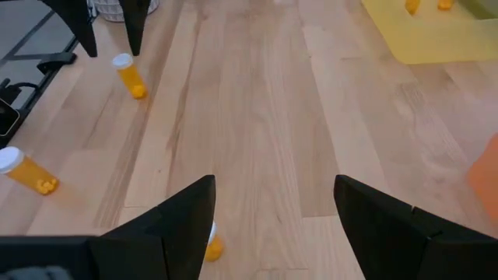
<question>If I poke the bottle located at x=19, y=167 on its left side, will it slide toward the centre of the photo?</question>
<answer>yes</answer>
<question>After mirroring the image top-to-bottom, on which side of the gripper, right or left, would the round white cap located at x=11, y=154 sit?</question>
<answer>left</answer>
